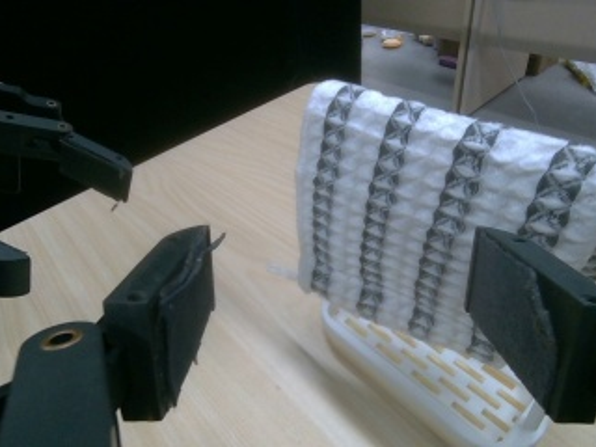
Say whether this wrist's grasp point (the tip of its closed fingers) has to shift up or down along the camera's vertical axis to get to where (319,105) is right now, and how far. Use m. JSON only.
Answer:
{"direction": "up", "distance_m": 0.066}

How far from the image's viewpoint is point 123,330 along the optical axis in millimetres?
65

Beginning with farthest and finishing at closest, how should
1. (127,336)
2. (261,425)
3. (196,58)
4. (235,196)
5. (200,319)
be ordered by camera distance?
(196,58) > (235,196) > (261,425) > (200,319) > (127,336)

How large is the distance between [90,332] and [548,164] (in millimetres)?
146

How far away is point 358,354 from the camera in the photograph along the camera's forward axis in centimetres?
28.3

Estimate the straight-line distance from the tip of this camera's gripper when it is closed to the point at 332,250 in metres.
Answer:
0.130

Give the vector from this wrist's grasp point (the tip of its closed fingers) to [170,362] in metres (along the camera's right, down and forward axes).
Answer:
(-0.033, 0.018, -0.041)

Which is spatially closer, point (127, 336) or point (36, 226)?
point (127, 336)

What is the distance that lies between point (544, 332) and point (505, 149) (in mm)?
95

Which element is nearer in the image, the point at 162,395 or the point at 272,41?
the point at 162,395

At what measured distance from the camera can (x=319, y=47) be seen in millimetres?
1493

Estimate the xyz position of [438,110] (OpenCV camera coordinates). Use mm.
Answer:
(59, -48, 169)

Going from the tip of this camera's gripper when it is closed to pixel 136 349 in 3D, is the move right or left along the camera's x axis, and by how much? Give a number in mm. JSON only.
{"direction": "left", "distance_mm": 36}

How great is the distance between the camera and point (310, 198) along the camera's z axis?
0.754 feet

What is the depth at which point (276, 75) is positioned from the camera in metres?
1.539

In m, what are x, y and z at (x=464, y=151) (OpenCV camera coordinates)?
(0.065, -0.028, 0.157)

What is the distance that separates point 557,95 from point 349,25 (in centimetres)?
107.7

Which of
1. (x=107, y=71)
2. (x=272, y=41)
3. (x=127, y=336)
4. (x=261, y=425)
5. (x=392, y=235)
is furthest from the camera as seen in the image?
(x=272, y=41)

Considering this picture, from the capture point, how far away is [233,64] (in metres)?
1.401

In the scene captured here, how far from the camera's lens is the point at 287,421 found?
10.83 inches

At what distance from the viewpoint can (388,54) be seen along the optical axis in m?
2.398

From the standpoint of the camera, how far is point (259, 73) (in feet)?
4.879

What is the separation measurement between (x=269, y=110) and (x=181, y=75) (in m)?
0.785

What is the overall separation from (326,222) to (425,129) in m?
0.084

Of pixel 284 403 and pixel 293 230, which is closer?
pixel 284 403

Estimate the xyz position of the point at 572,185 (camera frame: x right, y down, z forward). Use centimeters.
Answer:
(9.3, -1.3, 13.4)

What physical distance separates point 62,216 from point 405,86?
189.4cm
